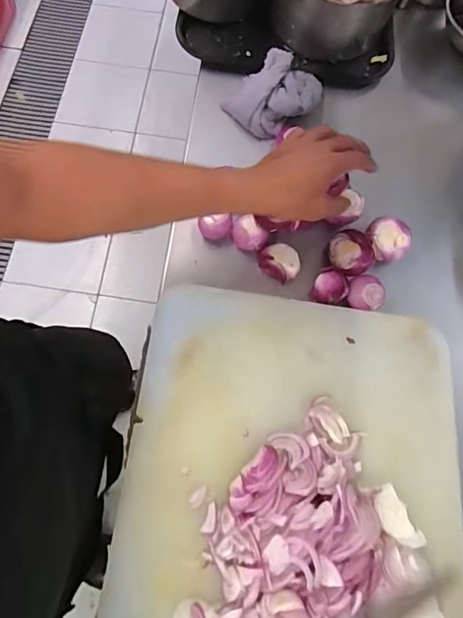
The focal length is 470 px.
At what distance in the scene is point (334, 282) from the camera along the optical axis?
588mm

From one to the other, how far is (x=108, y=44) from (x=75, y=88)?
0.756 ft

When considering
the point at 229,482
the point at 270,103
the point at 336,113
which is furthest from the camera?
the point at 336,113

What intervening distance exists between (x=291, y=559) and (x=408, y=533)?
12.1 cm

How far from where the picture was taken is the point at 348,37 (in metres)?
0.65

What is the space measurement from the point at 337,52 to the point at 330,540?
2.103ft

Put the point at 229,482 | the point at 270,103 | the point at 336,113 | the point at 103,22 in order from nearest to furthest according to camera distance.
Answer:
the point at 229,482, the point at 270,103, the point at 336,113, the point at 103,22

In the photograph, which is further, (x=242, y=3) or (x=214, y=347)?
(x=242, y=3)

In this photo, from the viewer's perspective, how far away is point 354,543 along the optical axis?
0.50 m

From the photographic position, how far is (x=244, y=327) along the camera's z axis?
1.856ft

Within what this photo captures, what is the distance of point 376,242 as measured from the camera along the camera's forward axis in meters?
0.59

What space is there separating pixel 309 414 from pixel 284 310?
11.5 centimetres

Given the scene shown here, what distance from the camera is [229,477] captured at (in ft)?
1.75

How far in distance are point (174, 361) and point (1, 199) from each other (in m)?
0.28

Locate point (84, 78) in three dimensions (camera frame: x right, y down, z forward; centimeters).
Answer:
(-56.9, -89.0, 161.6)

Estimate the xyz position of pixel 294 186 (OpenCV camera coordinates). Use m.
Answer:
(0.063, -0.131, 0.469)

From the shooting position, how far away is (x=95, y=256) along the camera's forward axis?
4.683 feet

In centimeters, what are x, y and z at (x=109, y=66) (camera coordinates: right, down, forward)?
(-47.5, -94.5, 162.1)

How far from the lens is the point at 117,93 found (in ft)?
5.39

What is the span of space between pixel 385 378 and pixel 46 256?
1.17 meters

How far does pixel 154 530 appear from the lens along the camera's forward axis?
20.23 inches

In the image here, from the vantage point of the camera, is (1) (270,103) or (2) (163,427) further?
(1) (270,103)

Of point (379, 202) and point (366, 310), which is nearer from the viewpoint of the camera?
point (366, 310)
